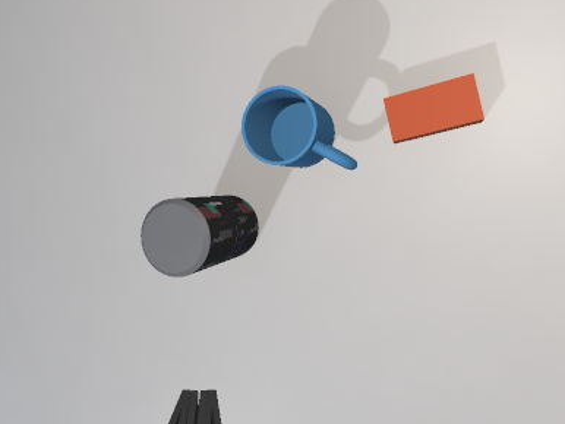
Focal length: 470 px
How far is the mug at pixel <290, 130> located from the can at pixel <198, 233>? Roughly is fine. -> The estimated distance from the can at pixel <198, 233> to the mug at pixel <290, 130> is 16 cm.
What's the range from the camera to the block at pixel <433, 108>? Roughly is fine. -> The z-distance from the camera to the block at pixel <433, 108> is 41 cm.
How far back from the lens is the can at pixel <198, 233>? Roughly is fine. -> The can at pixel <198, 233> sits 38 cm from the camera.
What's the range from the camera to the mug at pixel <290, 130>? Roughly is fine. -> From where the picture was taken, the mug at pixel <290, 130> is about 47 cm away.
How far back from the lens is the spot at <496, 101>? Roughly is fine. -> The distance from the camera to the spot at <496, 101> is 42 cm.
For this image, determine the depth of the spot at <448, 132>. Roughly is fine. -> From the viewpoint of this photo, the spot at <448, 132> is 44 cm away.
